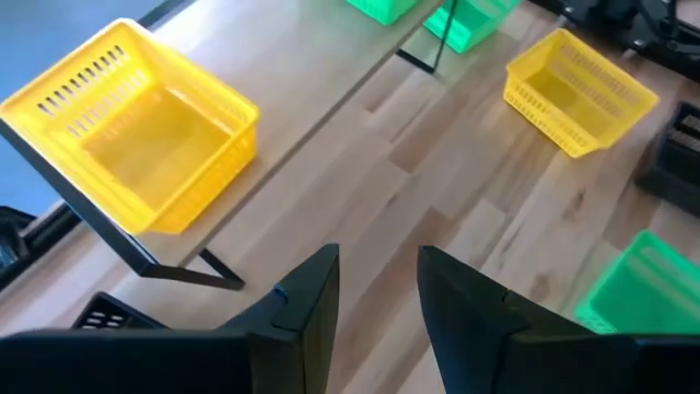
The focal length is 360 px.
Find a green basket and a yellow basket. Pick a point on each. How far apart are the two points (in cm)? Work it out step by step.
Green basket: pixel (642, 297), depth ≈ 39.1 cm
Yellow basket: pixel (132, 120), depth ≈ 31.3 cm
Difference across the image ≈ 55.0 cm
Depth difference = 39.1 - 31.3 = 7.8 cm
Distance = √(difference across the image² + depth difference²) = √(55.0² + 7.8²) = 55.6 cm
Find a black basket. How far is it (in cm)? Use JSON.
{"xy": [107, 313], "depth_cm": 35.6}
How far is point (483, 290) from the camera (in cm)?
7.4
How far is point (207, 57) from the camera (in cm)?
33.4
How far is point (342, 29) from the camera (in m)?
0.349
